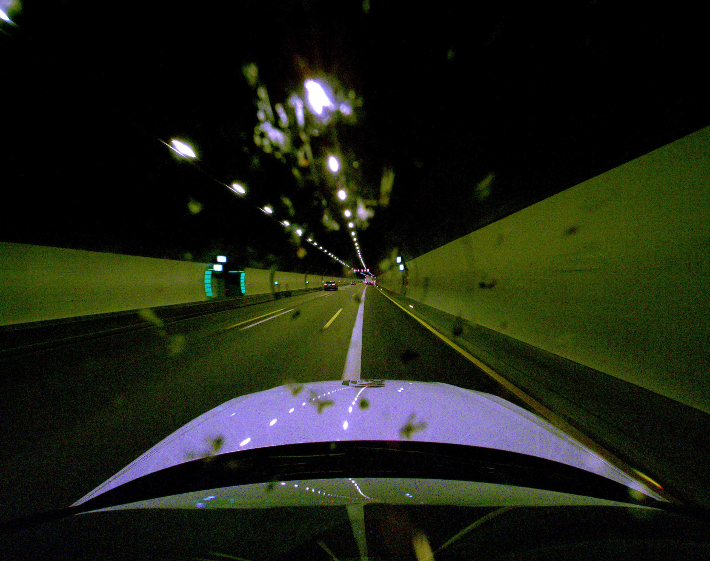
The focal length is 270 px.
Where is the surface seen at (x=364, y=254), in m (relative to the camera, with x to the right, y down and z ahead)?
(1.09, -5.17, 57.82)

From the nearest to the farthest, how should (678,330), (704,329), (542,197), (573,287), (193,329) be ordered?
(704,329)
(678,330)
(573,287)
(542,197)
(193,329)

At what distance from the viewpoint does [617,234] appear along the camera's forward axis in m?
3.98

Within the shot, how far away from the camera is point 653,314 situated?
341 cm

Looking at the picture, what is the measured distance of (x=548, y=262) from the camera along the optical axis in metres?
5.49

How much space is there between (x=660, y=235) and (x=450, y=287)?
8.35m

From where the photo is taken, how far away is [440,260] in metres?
13.2

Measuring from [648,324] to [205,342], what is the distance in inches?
308

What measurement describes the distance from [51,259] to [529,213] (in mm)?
17336

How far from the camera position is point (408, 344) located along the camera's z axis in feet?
20.8

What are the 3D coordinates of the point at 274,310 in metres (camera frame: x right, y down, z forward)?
(-4.03, 1.49, 12.56)

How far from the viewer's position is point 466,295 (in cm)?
974

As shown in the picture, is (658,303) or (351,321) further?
(351,321)

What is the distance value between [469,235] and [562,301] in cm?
452

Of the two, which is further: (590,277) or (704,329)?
(590,277)

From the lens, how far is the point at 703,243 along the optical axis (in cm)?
298

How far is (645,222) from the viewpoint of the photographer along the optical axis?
3.56 m

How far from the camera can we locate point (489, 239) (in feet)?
25.9

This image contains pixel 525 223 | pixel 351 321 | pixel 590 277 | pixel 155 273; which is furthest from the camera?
pixel 155 273

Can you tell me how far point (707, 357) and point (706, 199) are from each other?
5.53 feet

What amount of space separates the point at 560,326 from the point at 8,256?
17.3 m

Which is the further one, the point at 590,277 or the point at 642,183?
the point at 590,277

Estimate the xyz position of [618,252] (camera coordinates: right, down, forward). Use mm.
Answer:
(3850, -388, 3960)
